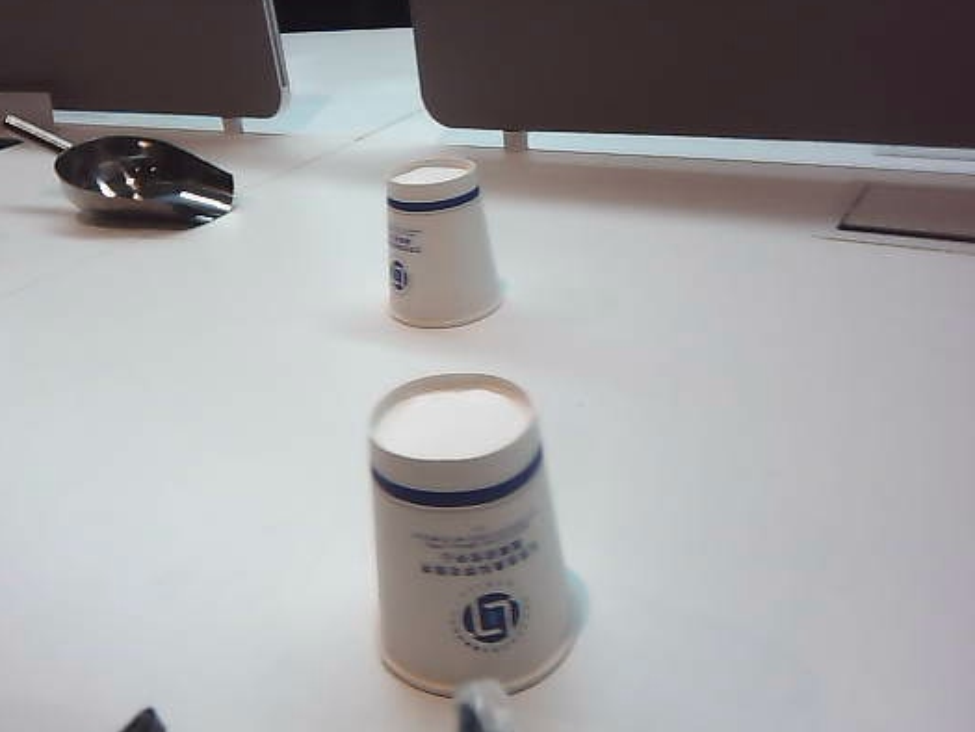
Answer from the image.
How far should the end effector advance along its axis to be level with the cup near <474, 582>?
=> Close to 12.9 centimeters.
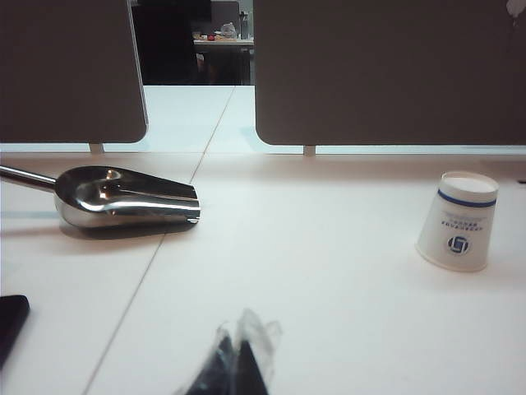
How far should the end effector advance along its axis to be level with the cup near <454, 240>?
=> Close to 24.9 centimeters.
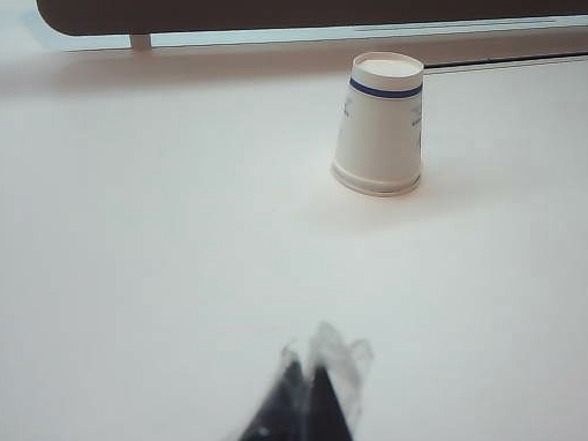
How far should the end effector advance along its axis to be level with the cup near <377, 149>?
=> Close to 29.2 centimeters.
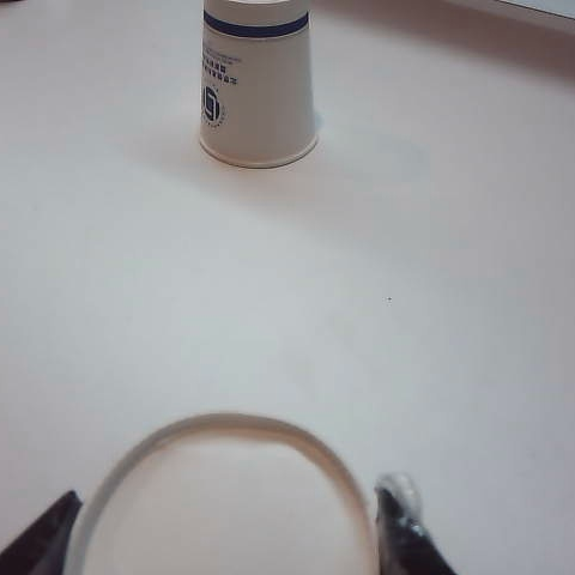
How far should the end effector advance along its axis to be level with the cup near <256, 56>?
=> Close to 23.9 centimeters.
